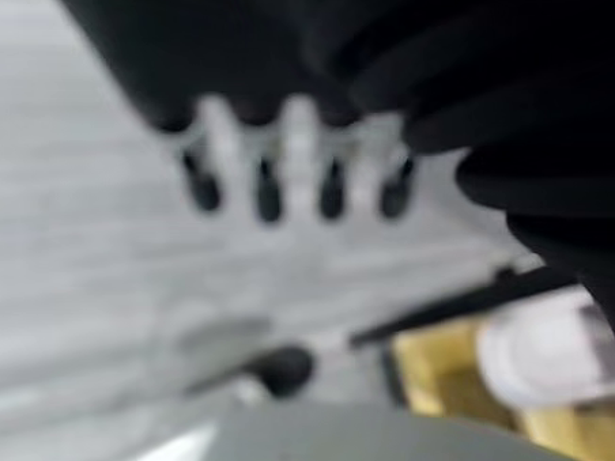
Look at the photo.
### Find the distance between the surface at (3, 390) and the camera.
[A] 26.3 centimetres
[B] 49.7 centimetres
B

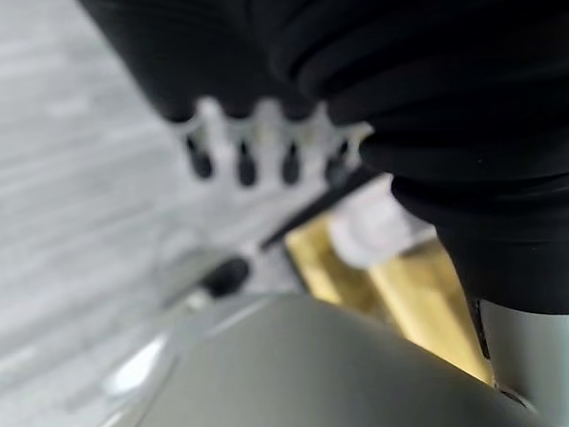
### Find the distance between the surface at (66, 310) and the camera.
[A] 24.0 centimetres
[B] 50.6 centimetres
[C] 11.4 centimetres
B

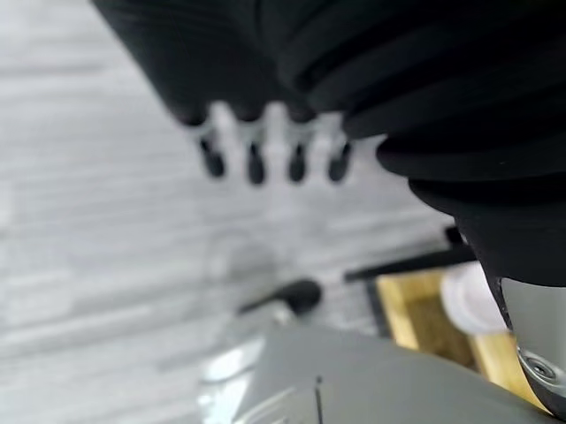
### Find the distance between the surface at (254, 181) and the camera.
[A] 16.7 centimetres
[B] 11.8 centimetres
A

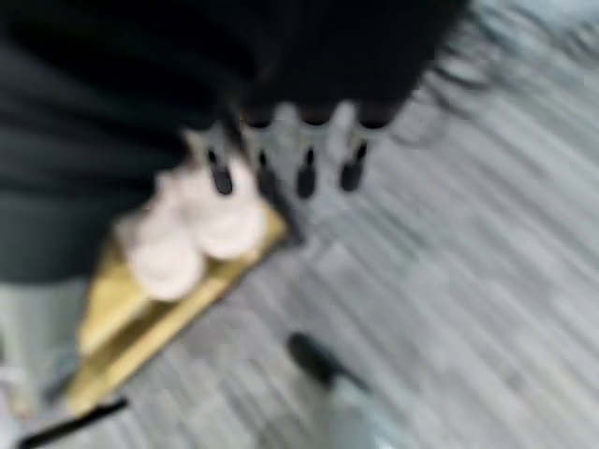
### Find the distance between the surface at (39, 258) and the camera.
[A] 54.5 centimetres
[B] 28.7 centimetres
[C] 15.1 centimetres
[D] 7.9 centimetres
C

